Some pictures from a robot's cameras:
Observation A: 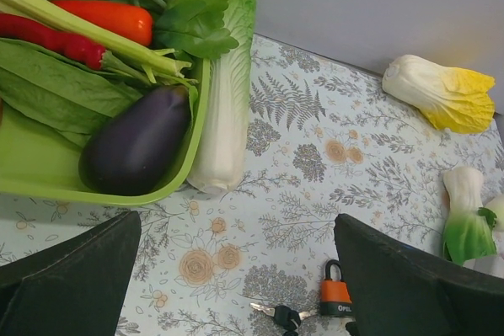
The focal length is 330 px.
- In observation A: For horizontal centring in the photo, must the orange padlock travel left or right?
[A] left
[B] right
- A
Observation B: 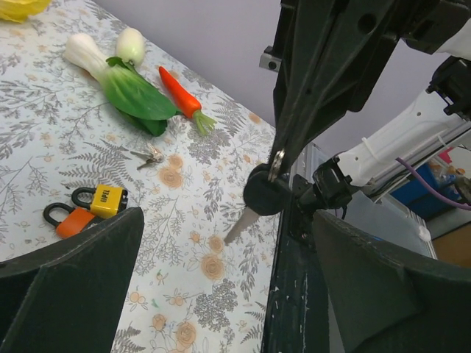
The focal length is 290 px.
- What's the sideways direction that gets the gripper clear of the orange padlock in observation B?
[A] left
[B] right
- B
